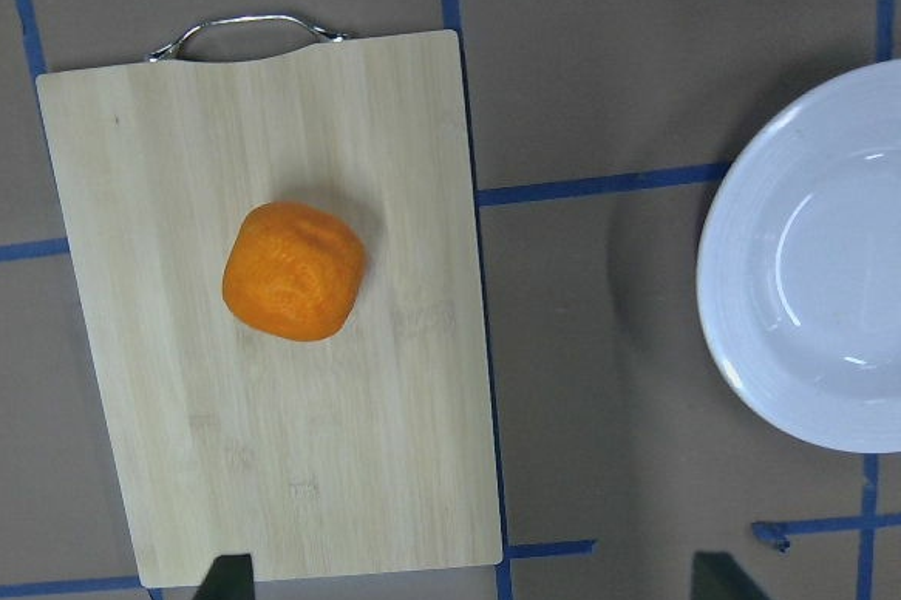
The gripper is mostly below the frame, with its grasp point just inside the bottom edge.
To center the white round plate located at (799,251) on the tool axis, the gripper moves 216 millimetres right and 67 millimetres up.
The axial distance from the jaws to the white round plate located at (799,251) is 266 millimetres.
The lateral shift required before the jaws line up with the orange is 72 millimetres left.
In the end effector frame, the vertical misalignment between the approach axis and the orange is 58 millimetres up.
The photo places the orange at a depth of 366 millimetres.
